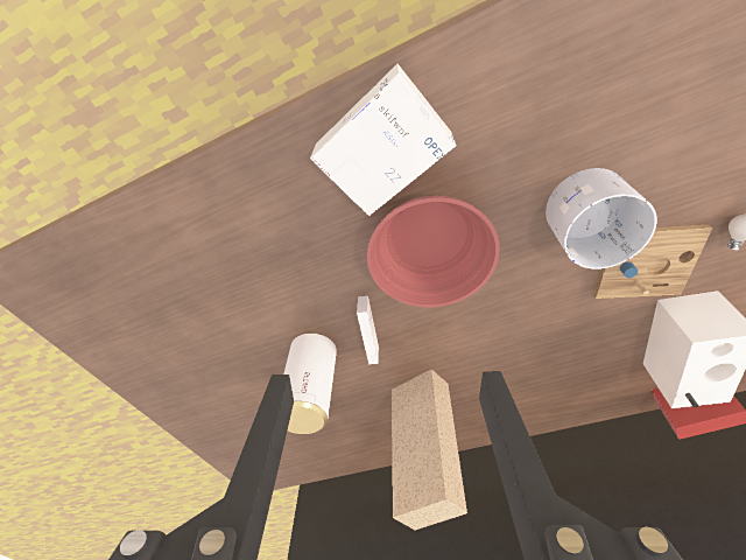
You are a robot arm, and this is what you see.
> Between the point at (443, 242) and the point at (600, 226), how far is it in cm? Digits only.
17.6
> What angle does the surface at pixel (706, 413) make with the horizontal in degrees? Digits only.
89
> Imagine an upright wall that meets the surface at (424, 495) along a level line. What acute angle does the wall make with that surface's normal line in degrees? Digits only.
90
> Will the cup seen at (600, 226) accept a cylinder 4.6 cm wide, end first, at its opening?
yes
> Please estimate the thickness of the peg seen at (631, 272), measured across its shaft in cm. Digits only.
1.5
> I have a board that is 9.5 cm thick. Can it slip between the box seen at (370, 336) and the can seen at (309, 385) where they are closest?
no
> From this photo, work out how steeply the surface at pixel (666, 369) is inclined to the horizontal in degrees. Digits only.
90
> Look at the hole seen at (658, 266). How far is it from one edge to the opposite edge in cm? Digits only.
2.5
